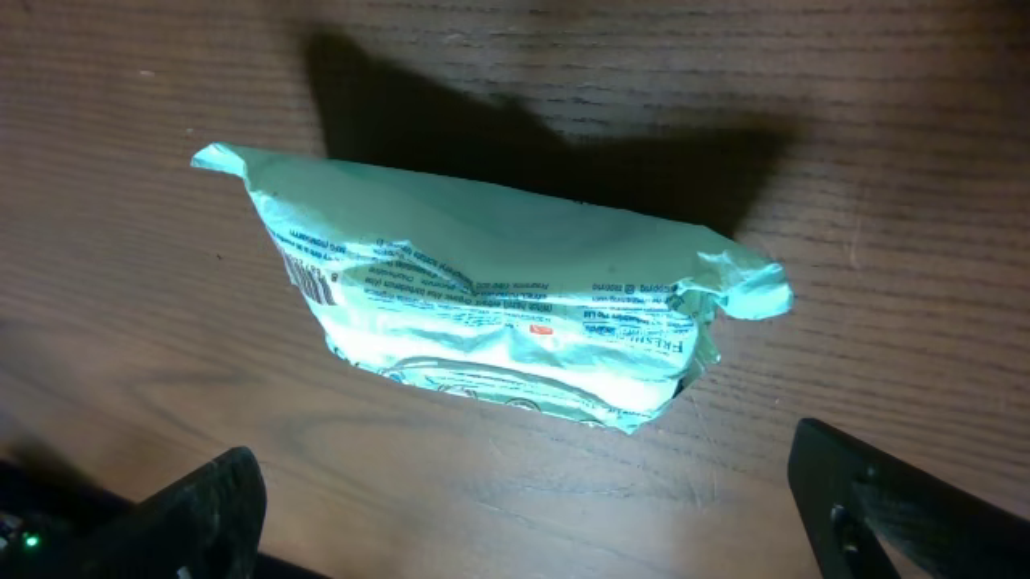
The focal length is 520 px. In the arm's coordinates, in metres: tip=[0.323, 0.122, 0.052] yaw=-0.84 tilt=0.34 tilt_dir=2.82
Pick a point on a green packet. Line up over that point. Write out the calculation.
Green packet: pixel (499, 295)
Where the gripper would land: (551, 364)
Gap right in the picture ≈ -0.011 m
Gap up in the picture ≈ 0.021 m
Picture right, in the arm's axes = (cos(yaw), sin(yaw)) = (cos(-0.84), sin(-0.84)) = (0.667, -0.745)
Picture up, in the arm's axes = (-sin(yaw), cos(yaw)) = (0.745, 0.667)
Move = gap right × picture right + gap up × picture up = -0.011 × (0.667, -0.745) + 0.021 × (0.745, 0.667) = (0.008, 0.022) m
Target = tip + move = (0.323, 0.122) + (0.008, 0.022) = (0.331, 0.144) m
Length of the move = √(0.008² + 0.022²) = 0.023 m
Already lined up (within 0.02 m)? 0.023 ≥ 0.02, so no
